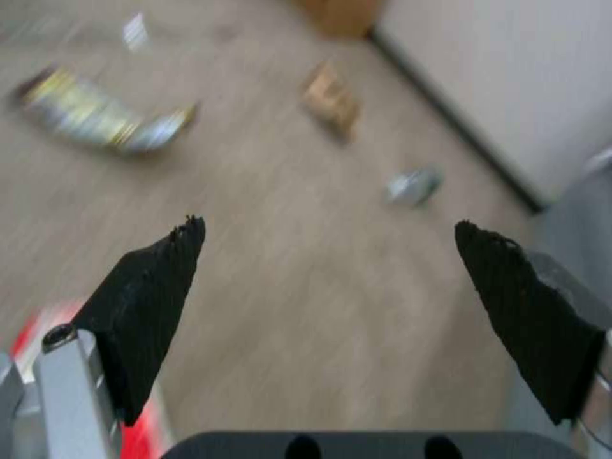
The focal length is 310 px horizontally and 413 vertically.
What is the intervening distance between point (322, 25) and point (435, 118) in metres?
0.525

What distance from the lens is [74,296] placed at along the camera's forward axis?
30.3 centimetres

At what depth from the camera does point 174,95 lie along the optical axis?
53.7 centimetres

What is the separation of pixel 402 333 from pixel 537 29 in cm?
97.4

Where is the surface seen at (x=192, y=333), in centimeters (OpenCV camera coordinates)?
(-12.7, 8.4, 34.0)

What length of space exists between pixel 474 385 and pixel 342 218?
1.034ft

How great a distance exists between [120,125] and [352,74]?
784mm

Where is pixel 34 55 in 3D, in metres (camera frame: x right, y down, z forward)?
(-0.387, -0.188, 0.434)

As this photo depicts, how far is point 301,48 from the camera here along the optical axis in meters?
0.947

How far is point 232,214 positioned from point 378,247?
0.954 feet

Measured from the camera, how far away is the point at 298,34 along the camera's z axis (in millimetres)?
999

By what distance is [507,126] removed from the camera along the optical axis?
1.087 m

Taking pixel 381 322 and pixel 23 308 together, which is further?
pixel 381 322

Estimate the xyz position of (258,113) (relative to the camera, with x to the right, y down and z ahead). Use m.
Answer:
(-0.101, -0.183, 0.637)

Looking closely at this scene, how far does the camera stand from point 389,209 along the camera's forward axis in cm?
69.6

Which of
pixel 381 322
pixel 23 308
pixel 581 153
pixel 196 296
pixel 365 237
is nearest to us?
pixel 23 308

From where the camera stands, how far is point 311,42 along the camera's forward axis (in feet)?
3.337

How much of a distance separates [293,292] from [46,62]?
433 millimetres

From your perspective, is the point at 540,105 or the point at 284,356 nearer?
the point at 284,356

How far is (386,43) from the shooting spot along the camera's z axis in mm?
1266

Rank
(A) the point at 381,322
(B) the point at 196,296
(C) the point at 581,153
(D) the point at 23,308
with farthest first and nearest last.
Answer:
(C) the point at 581,153 → (A) the point at 381,322 → (B) the point at 196,296 → (D) the point at 23,308

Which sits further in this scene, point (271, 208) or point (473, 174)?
point (473, 174)

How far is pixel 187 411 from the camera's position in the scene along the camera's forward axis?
300 millimetres
